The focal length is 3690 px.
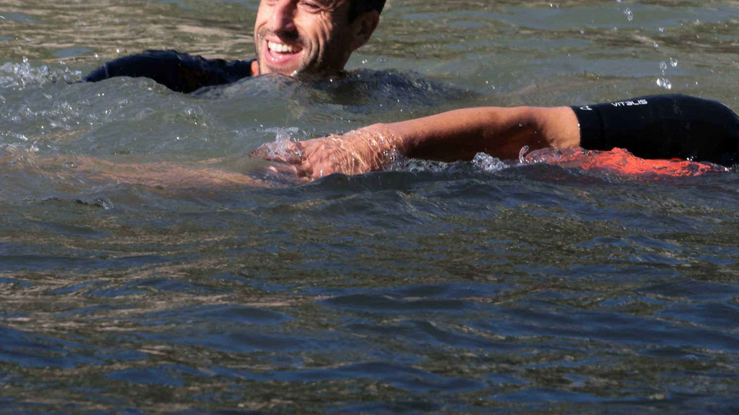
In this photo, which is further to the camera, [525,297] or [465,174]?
[465,174]

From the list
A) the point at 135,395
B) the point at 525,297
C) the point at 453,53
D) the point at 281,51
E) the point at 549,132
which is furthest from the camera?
the point at 453,53

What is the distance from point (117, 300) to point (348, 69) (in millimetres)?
7034

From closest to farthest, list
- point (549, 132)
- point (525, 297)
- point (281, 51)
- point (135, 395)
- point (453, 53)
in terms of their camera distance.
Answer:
point (135, 395) < point (525, 297) < point (549, 132) < point (281, 51) < point (453, 53)

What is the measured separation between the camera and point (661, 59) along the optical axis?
64.8ft

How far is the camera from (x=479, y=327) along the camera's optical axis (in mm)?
10651

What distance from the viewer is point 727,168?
14056 mm

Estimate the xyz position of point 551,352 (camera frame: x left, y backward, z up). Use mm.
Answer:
(-509, -10323, -405)

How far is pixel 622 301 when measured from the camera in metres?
11.3

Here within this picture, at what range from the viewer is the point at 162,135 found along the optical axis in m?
14.6

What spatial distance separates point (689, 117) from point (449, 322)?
3413 mm

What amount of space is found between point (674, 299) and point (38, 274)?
195 cm

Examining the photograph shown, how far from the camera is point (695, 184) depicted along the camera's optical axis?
1378 cm

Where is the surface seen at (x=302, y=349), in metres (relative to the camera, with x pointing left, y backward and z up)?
(0.18, -10.13, -0.39)

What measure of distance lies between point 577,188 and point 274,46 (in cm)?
243

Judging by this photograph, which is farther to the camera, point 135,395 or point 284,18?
point 284,18

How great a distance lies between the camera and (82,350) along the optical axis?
9939 millimetres

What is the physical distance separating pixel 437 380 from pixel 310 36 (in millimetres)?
5937

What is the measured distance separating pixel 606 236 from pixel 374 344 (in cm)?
264

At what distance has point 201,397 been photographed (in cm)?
936

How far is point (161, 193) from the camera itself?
1294 cm

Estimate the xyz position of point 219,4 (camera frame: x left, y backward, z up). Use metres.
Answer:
(0.88, -21.56, 1.18)

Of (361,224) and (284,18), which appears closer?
(361,224)
